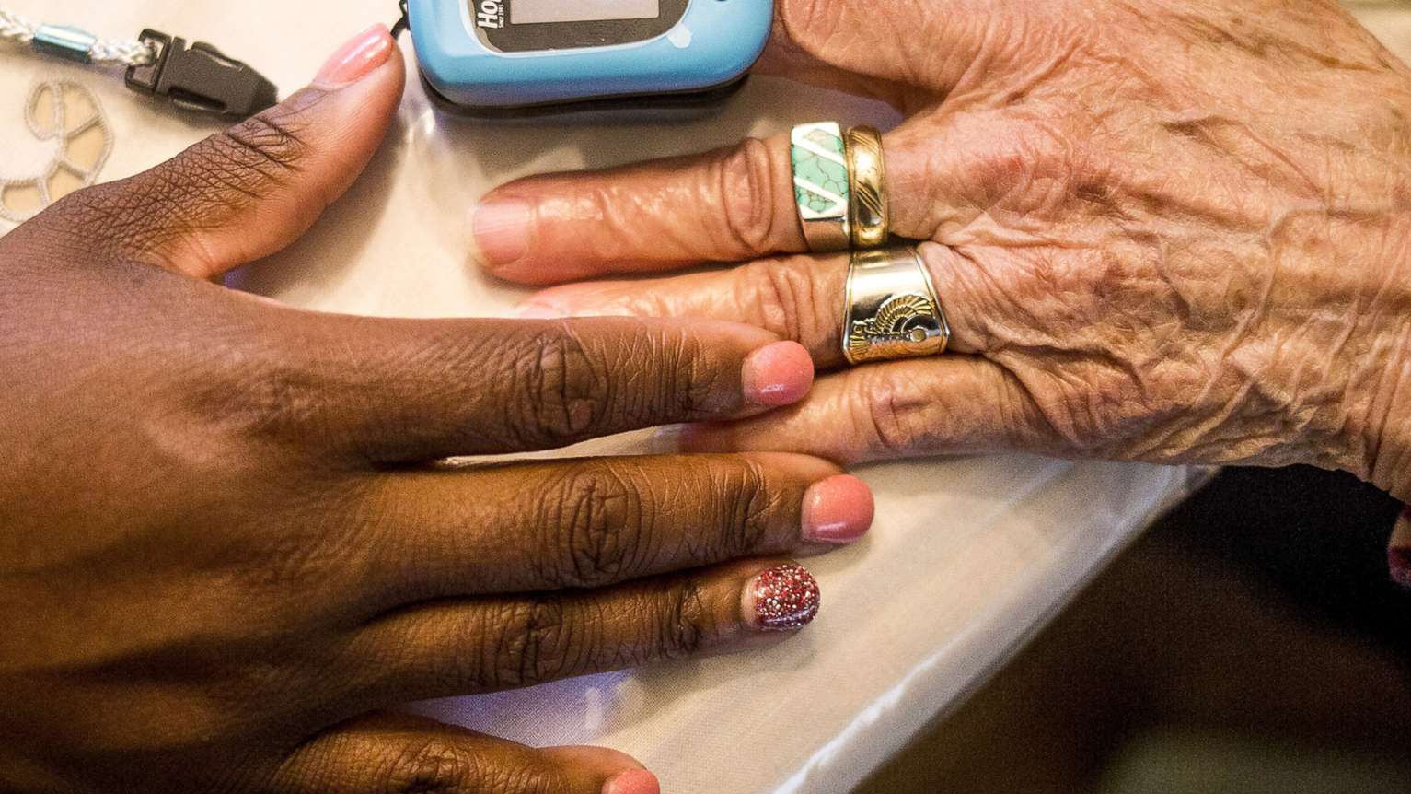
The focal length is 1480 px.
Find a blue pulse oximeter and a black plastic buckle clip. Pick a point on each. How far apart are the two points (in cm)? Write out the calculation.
Blue pulse oximeter: at (588, 2), depth ≈ 23.3 cm
Black plastic buckle clip: at (199, 78), depth ≈ 24.4 cm
Gap in the image plane ≈ 6.5 cm
Depth gap = 24.4 - 23.3 = 1.1 cm
Total distance = √(gap in the image plane² + depth gap²) = √(6.5² + 1.1²) = 6.6 cm
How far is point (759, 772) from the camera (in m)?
0.234
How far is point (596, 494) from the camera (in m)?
0.218
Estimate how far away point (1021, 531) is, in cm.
24.5
